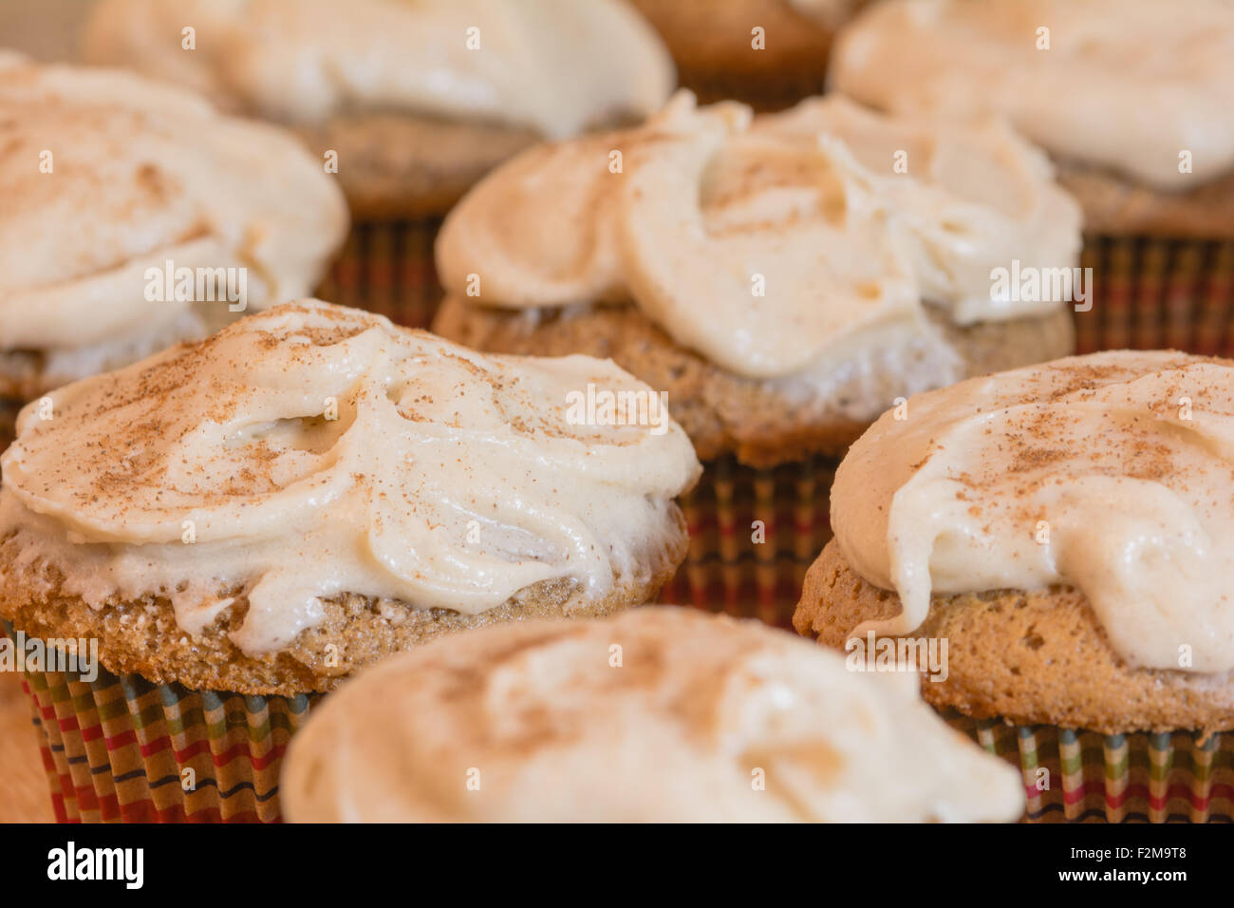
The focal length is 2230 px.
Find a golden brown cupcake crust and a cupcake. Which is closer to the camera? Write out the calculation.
Golden brown cupcake crust: pixel (719, 390), depth ≈ 27.1 cm
Cupcake: pixel (634, 731), depth ≈ 18.4 cm
Depths: 18.4 < 27.1
Answer: cupcake
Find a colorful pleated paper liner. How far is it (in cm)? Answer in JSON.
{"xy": [158, 748], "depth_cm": 24.2}
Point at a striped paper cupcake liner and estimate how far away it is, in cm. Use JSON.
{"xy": [753, 538], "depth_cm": 28.1}
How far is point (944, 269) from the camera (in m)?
0.281
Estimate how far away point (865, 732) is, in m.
0.186
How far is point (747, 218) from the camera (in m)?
0.279
